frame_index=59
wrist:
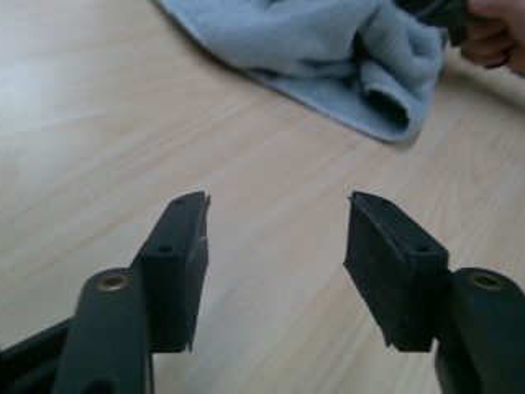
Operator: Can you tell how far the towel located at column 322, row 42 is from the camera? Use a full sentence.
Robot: From where the picture was taken, the towel located at column 322, row 42 is about 27.4 cm away.
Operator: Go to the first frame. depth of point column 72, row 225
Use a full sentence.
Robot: The image puts point column 72, row 225 at a depth of 15.5 cm.
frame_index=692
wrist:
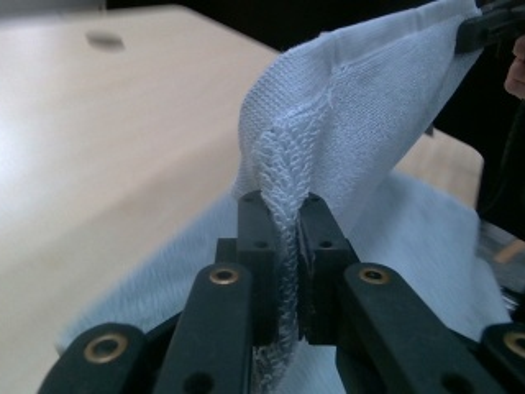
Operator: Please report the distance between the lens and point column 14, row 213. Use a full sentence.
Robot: Point column 14, row 213 has a depth from the camera of 23.8 cm.
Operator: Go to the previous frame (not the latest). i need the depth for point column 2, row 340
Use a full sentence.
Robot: Point column 2, row 340 sits 11.9 cm from the camera.
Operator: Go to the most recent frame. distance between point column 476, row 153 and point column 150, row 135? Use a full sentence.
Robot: Point column 476, row 153 and point column 150, row 135 are 47.0 cm apart.
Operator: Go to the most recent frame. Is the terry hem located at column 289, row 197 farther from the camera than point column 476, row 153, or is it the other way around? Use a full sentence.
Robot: From the camera's viewpoint, the farther of the terry hem located at column 289, row 197 and point column 476, row 153 is point column 476, row 153.
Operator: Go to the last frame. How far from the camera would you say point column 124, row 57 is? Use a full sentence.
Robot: Point column 124, row 57 has a depth from the camera of 44.6 cm.
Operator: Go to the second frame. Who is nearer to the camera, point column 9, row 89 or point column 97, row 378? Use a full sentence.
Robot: From the camera's viewpoint, the closer of point column 9, row 89 and point column 97, row 378 is point column 97, row 378.
